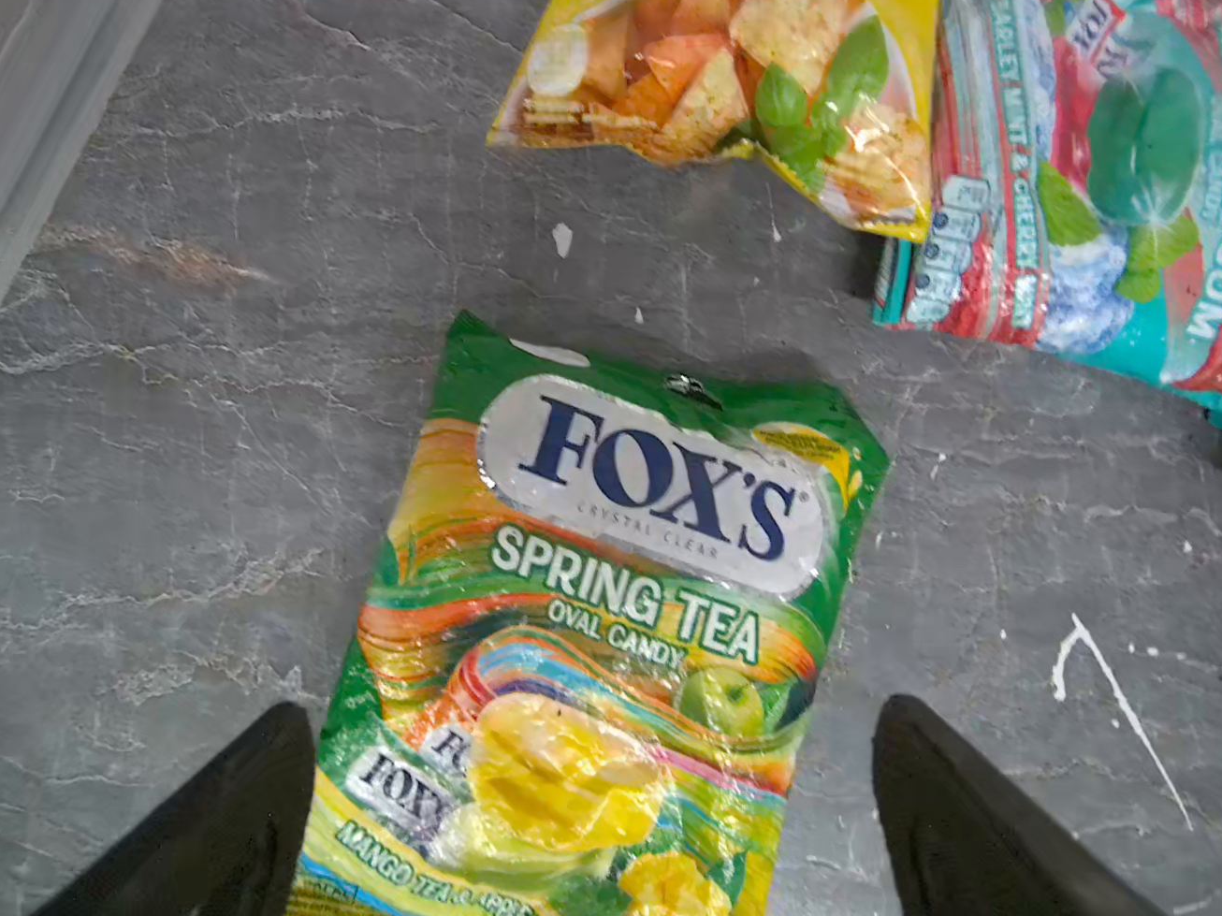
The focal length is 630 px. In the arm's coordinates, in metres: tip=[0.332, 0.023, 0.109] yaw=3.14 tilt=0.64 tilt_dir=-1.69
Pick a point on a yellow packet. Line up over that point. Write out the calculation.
Yellow packet: at (737, 26)
Going straight down, the gripper lands at: (578, 655)
Error right in the picture ≈ 0.043 m
Error up in the picture ≈ 0.150 m
Picture right, in the arm's axes = (cos(yaw), sin(yaw)) = (cos(3.14), sin(3.14)) = (-1.000, 0.002)
Picture up, in the arm's axes = (-sin(yaw), cos(yaw)) = (-0.002, -1.000)
Move = error right × picture right + error up × picture up = 0.043 × (-1.000, 0.002) + 0.150 × (-0.002, -1.000) = (-0.043, -0.150) m
Target = tip + move = (0.332, 0.023) + (-0.043, -0.150) = (0.289, -0.127) m
Distance to move = √((-0.043)² + (-0.150)²) = 0.156 m
Lined up to begin with (within 0.02 m)? 0.156 ≥ 0.02, so no
